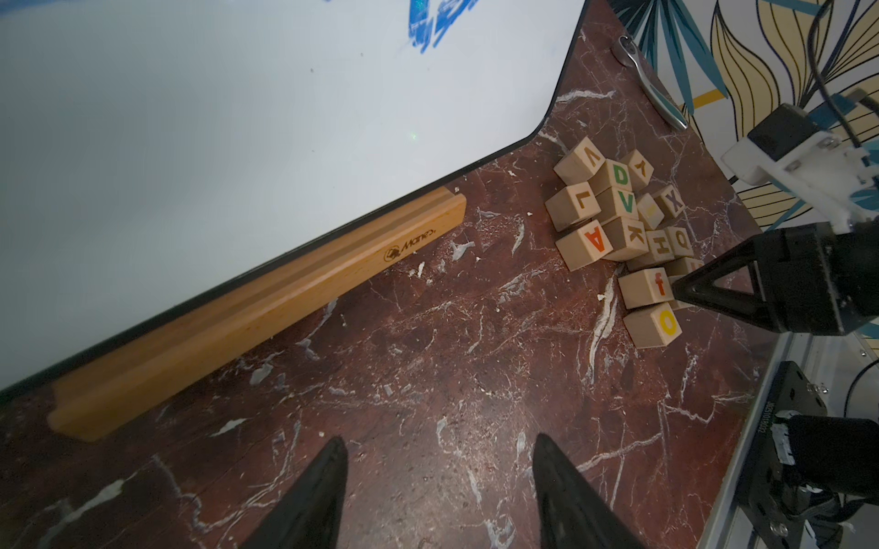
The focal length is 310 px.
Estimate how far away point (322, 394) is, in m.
0.19
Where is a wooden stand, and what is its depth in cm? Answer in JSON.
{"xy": [105, 393], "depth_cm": 10.8}
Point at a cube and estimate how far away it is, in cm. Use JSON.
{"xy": [572, 207], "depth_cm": 27.4}
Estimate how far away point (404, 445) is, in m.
0.20
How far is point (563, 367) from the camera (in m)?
0.26
